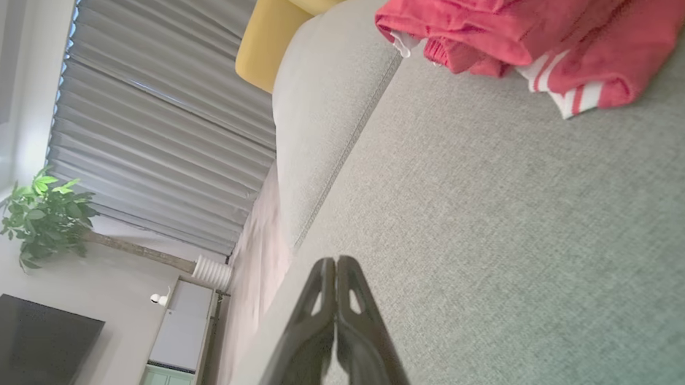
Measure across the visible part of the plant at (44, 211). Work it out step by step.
True size ≈ 65.8 cm
Edges: (28, 185), (71, 253)
Apparent size = √((71 - 28)² + (253 - 185)²) = 80 px
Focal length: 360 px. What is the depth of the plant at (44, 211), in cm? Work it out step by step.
Depth = focal length × true size / apparent size = 360 × 65.8 / 80 = 296.1 cm
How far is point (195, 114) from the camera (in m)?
3.497
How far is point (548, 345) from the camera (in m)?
0.135
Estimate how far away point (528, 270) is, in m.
0.151
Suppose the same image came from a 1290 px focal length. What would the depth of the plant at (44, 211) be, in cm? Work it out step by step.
Depth = focal length × true size / apparent size = 1290 × 65.8 / 80 = 1061.0 cm
